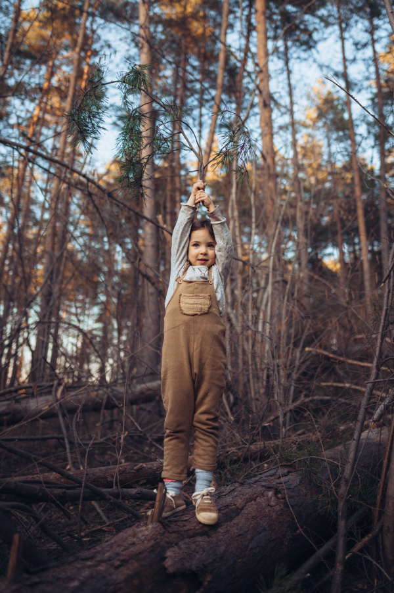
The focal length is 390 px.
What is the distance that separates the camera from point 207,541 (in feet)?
6.31

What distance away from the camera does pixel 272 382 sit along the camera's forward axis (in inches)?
154

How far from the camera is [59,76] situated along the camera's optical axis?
9.12 meters

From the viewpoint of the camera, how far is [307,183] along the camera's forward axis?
46.6 feet

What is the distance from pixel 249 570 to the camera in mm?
1960

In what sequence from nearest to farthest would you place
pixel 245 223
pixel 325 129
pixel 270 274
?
pixel 270 274
pixel 245 223
pixel 325 129

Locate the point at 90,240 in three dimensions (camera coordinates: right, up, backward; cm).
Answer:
(-139, 73, -513)

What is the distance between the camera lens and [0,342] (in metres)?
4.01

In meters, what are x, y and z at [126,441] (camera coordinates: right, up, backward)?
(-0.79, -1.62, -4.39)

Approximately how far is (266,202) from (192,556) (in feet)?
17.0

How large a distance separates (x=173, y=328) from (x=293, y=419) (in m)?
2.62

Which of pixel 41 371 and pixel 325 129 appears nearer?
pixel 41 371

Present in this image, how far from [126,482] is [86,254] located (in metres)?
2.08

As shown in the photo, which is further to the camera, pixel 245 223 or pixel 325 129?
pixel 325 129

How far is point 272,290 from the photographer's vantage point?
4.87m

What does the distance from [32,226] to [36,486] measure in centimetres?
962

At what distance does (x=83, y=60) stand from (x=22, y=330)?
281 inches

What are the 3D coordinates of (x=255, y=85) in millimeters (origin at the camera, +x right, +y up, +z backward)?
(746, 2702, -5031)

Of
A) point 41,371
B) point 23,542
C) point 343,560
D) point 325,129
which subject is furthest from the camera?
point 325,129

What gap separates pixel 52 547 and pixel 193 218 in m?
2.30

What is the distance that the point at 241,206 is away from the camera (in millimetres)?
11312

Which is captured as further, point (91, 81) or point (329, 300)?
point (329, 300)

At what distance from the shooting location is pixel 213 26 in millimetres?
9438
